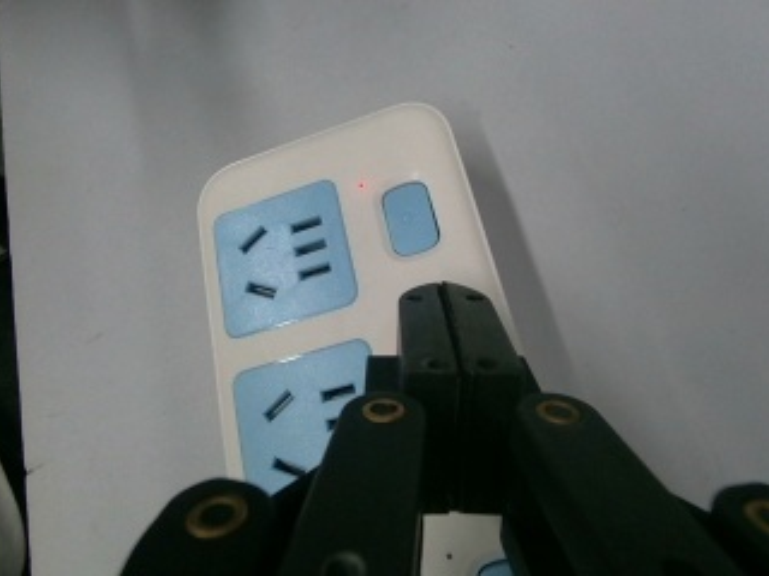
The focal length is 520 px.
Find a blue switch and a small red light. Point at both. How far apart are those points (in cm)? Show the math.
Blue switch: pixel (409, 217), depth: about 12.3 cm
Small red light: pixel (361, 186), depth: about 12.9 cm
Offset in the image plane: about 1.4 cm
Depth offset = 12.9 - 12.3 = 0.6 cm
Straight-line distance = sqrt(offset in the image plane^2 + depth offset^2) = sqrt(1.4^2 + 0.6^2) = 1.5 cm
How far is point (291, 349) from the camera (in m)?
0.121
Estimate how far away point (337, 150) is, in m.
0.134
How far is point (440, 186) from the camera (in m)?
0.124
